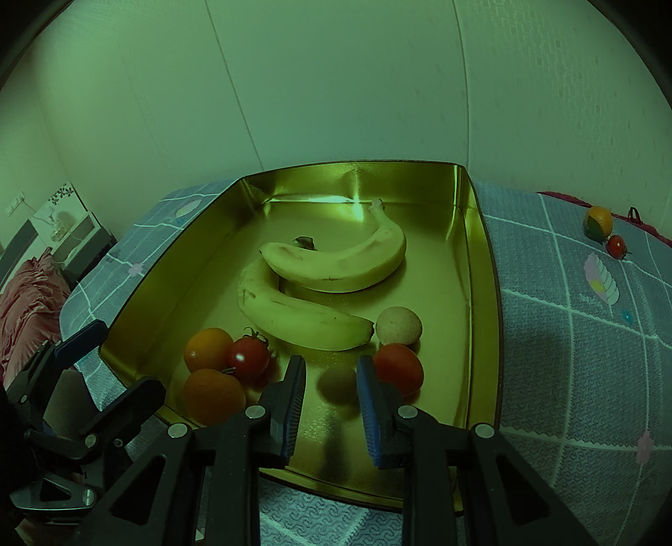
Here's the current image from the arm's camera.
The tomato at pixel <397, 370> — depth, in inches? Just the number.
5.1
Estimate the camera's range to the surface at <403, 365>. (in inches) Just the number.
5.1
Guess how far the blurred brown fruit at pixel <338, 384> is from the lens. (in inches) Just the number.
6.1
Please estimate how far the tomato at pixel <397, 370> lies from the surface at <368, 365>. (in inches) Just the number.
1.0
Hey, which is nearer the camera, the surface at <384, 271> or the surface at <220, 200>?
surface at <384, 271>
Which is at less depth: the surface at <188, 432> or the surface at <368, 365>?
surface at <188, 432>
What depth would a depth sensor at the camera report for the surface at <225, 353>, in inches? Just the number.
6.5
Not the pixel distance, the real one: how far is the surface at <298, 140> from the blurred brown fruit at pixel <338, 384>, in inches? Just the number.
16.5
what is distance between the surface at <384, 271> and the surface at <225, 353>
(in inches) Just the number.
5.1
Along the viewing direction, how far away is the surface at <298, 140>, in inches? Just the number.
15.9
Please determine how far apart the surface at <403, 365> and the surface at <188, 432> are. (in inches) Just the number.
4.2
